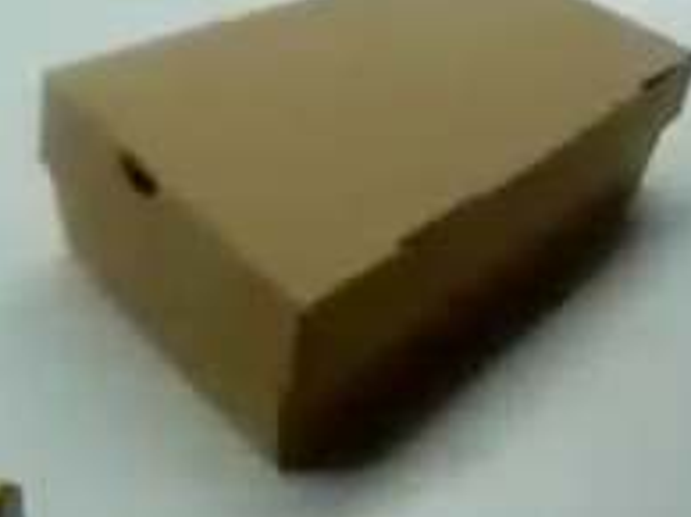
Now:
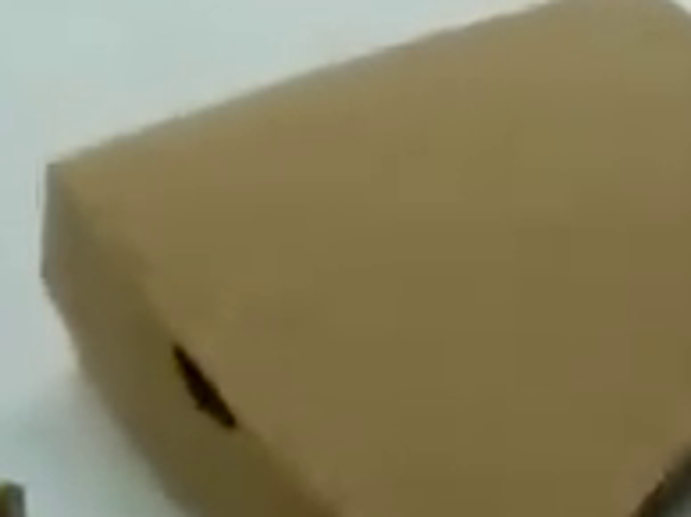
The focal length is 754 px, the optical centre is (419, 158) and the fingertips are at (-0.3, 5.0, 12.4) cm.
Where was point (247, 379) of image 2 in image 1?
[186, 172]
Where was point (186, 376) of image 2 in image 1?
[131, 178]
